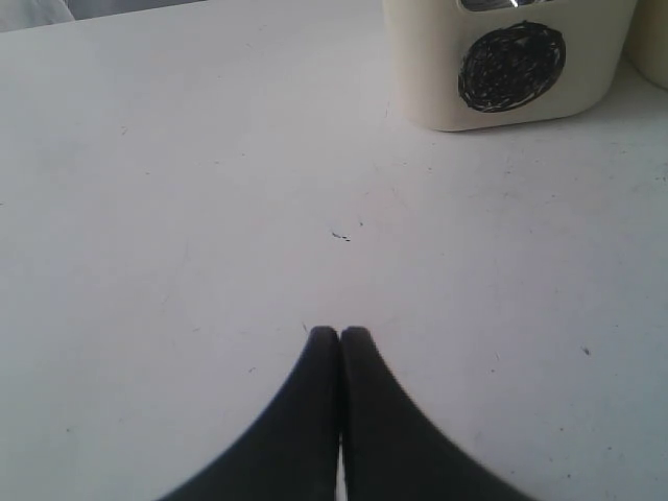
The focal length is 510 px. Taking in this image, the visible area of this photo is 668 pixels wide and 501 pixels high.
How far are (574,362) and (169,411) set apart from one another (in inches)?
7.58

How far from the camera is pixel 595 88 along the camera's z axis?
1.138ft

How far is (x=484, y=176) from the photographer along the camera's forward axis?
1.114 ft

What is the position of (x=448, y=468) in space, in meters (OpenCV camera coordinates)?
(0.015, 0.030, 0.066)

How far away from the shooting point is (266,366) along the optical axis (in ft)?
0.85

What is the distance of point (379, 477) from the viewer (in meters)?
0.06

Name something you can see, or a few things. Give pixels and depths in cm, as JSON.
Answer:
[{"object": "circle bin", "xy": [513, 63], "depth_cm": 32.6}]

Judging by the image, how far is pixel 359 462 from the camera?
6.9 cm

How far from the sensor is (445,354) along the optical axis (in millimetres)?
251

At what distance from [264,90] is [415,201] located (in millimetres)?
208

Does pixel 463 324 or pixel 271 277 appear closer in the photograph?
pixel 463 324

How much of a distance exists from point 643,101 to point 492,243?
0.580 ft

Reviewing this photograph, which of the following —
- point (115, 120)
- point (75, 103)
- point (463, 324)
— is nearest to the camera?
point (463, 324)

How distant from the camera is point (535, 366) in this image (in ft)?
0.79

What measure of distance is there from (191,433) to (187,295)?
0.09 m

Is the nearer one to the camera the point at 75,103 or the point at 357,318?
the point at 357,318

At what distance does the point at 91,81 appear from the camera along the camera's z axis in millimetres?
534

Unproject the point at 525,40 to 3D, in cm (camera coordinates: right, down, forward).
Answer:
(11.8, -11.4, 31.5)
